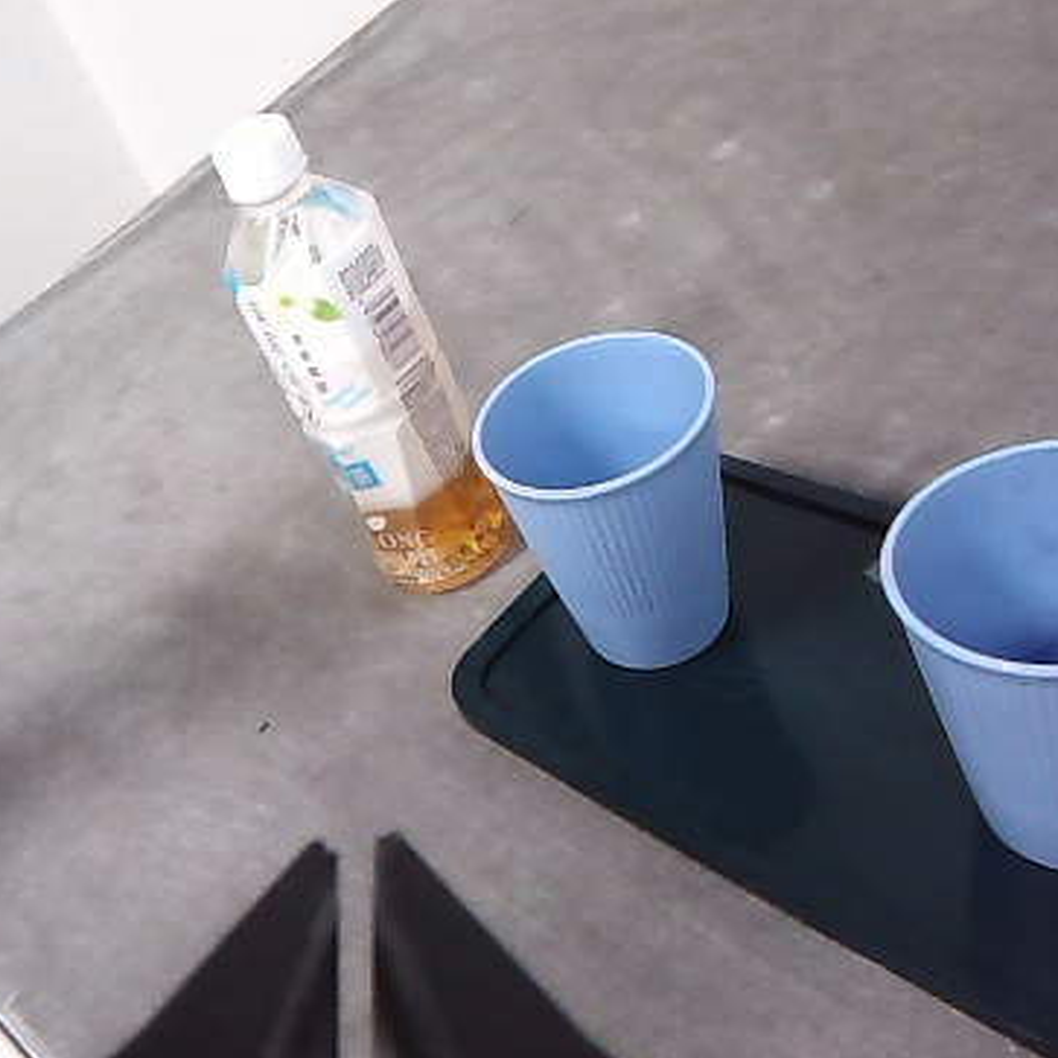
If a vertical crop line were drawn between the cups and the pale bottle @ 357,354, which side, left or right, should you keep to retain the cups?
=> right
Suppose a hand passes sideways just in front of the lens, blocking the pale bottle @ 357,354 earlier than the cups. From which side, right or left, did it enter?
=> left
